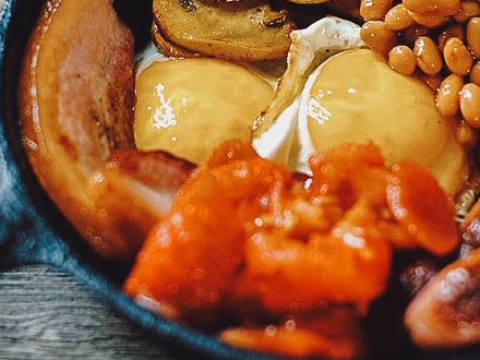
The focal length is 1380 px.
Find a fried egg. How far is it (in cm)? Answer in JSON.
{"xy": [297, 107], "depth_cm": 43.8}
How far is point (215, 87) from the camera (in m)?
0.442
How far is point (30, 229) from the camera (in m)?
0.385
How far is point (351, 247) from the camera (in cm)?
37.8
